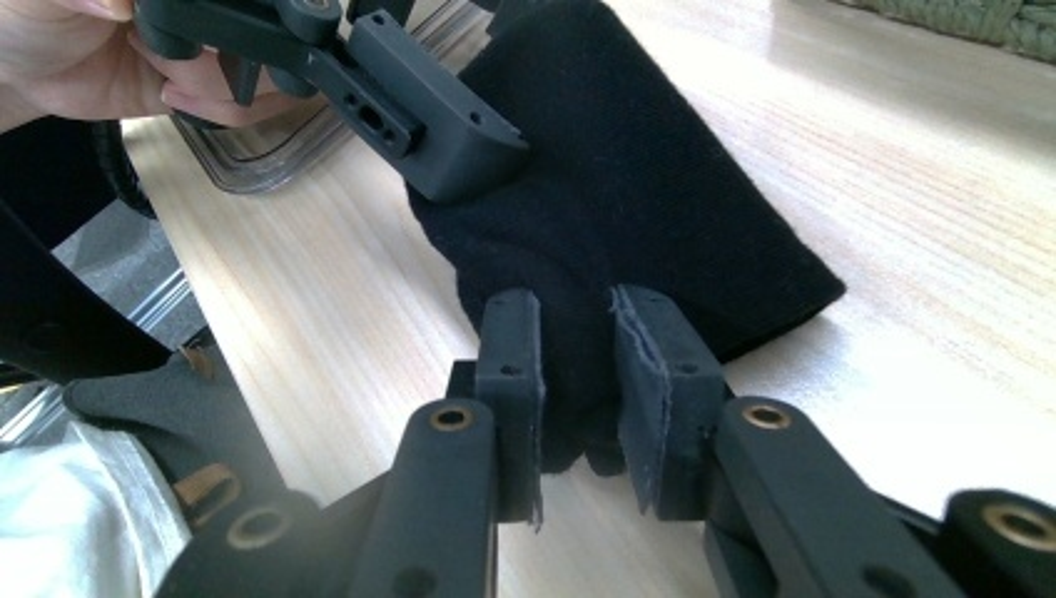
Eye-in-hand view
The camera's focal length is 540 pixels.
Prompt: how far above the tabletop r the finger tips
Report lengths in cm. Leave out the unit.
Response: 1.8

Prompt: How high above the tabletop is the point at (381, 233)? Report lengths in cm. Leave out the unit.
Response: 0.0

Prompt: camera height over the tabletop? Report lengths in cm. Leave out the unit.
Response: 11.8

